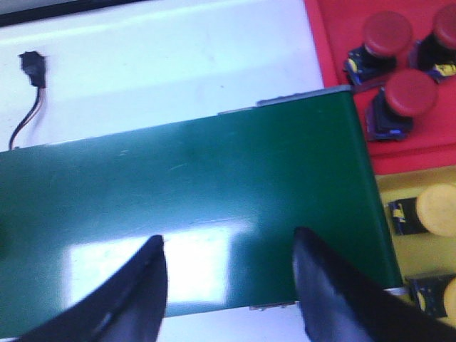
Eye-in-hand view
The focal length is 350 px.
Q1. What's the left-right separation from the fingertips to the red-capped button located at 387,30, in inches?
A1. Right 5 inches

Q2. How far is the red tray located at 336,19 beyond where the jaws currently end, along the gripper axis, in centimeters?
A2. Approx. 30 centimeters

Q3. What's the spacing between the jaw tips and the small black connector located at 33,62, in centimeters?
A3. Approx. 36 centimeters

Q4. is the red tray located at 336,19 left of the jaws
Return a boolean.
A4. False

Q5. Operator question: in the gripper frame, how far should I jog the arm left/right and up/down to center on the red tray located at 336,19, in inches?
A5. Right 4 inches; up 3 inches

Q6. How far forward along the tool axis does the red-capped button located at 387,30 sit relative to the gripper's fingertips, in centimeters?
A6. Approx. 20 centimeters

